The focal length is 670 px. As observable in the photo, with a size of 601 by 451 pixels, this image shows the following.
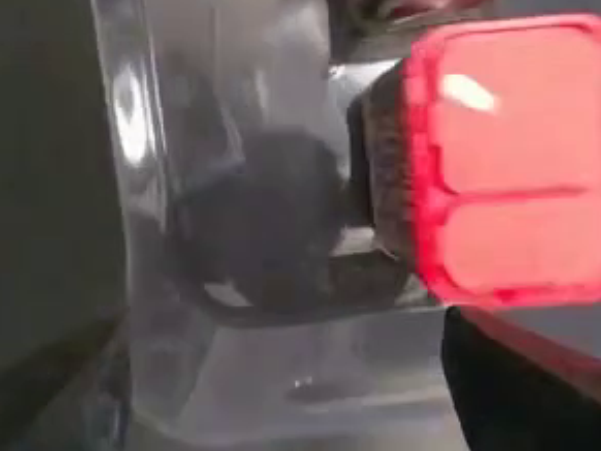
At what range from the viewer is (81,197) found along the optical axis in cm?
24.5

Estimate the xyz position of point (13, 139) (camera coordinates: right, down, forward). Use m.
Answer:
(-0.108, -0.032, 0.242)

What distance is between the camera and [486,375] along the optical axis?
102mm

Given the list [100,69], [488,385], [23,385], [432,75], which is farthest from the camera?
[100,69]

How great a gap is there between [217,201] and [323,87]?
56 mm

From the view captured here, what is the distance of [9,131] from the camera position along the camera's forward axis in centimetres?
24.2

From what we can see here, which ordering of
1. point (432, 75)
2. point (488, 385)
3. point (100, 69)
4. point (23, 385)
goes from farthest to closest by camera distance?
point (100, 69) > point (432, 75) > point (488, 385) > point (23, 385)

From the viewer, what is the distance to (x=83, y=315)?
248mm

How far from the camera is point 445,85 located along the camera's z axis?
6.07 inches

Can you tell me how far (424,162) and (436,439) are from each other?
0.137 m

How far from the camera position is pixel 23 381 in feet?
0.243

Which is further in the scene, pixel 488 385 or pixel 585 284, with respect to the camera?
pixel 585 284

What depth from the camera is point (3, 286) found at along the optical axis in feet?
0.808

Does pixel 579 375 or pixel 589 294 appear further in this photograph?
pixel 589 294

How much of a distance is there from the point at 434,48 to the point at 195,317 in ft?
0.455

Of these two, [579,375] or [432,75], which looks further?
[432,75]

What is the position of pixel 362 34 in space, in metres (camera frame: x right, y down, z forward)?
(0.021, -0.068, 0.241)

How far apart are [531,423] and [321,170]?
0.536ft

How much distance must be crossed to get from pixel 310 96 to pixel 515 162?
0.334ft

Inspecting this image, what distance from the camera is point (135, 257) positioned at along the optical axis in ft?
0.808

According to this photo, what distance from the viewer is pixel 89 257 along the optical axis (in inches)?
9.69

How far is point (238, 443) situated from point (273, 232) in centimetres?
8.1

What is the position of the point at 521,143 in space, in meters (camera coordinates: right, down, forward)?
(0.049, -0.018, 0.156)
